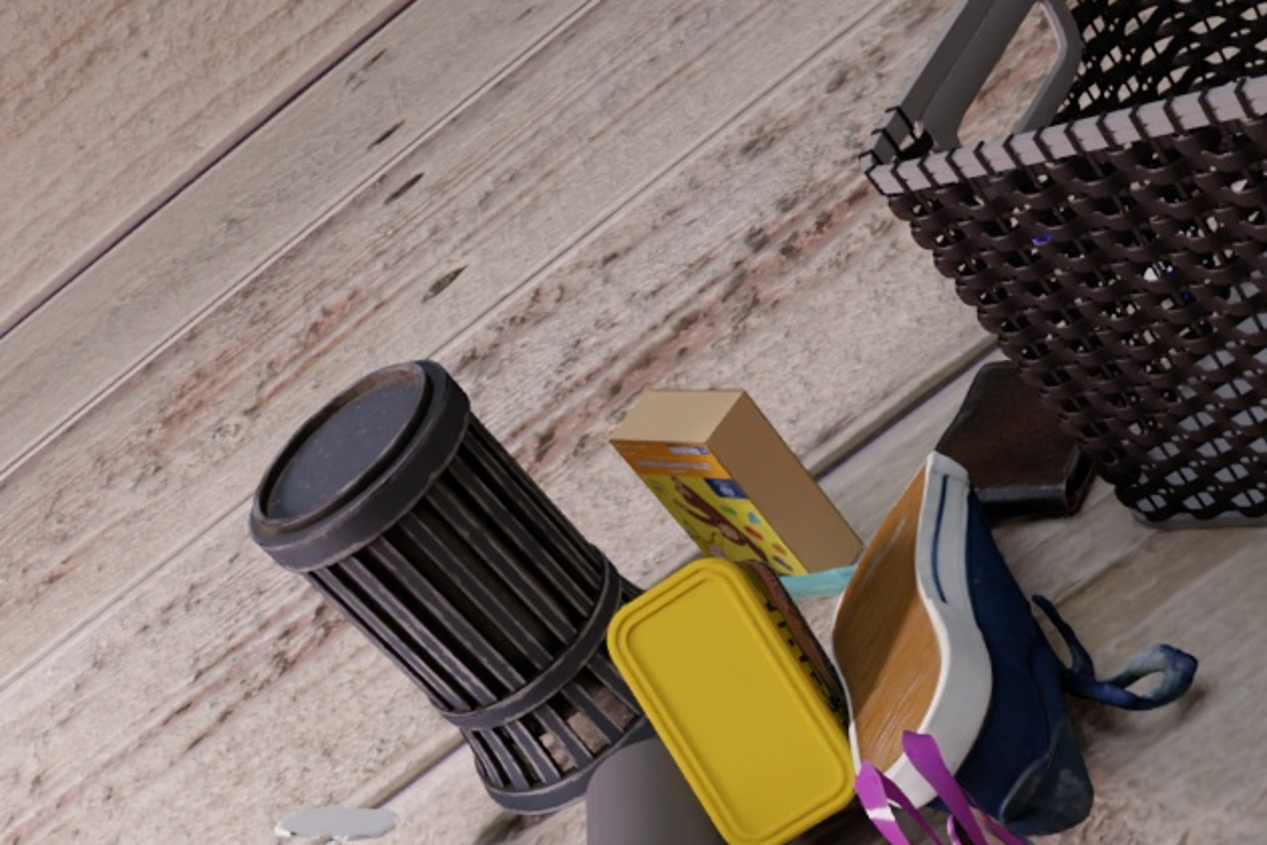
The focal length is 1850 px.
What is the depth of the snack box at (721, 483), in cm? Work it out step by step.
Edges: (649, 391), (806, 576)
True span across the view ≈ 13.8 cm
Span in pixels = sqrt((806 - 649)^2 + (576 - 391)^2) = 243 px
Depth = focal length * true span / span in pixels = 1850 * 13.8 / 243 = 105.1 cm
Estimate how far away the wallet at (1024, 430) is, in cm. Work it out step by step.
Edges: (972, 379), (1078, 511)
True span across the view ≈ 9.4 cm
Span in pixels = sqrt((1078 - 972)^2 + (511 - 379)^2) = 169 px
Depth = focal length * true span / span in pixels = 1850 * 9.4 / 169 = 102.9 cm
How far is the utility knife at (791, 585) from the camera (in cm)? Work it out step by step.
Edges: (676, 571), (853, 574)
True span across the view ≈ 9.4 cm
Span in pixels = sqrt((853 - 676)^2 + (574 - 571)^2) = 177 px
Depth = focal length * true span / span in pixels = 1850 * 9.4 / 177 = 98.2 cm
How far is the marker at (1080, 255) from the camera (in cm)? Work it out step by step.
Edges: (1028, 248), (1172, 277)
True span across the view ≈ 8.7 cm
Span in pixels = sqrt((1172 - 1028)^2 + (277 - 248)^2) = 147 px
Depth = focal length * true span / span in pixels = 1850 * 8.7 / 147 = 109.5 cm
